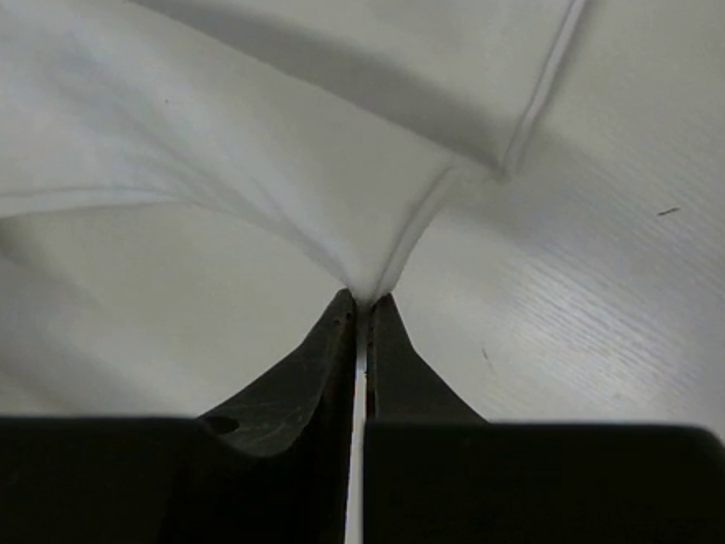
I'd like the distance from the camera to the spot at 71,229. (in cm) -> About 31.4 centimeters
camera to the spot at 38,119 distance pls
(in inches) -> About 10.8 inches
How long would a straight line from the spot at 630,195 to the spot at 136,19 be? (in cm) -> About 19.9 centimeters
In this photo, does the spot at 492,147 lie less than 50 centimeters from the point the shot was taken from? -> Yes
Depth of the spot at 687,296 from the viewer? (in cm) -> About 24.8 centimeters
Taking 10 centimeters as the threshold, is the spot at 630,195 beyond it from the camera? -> Yes
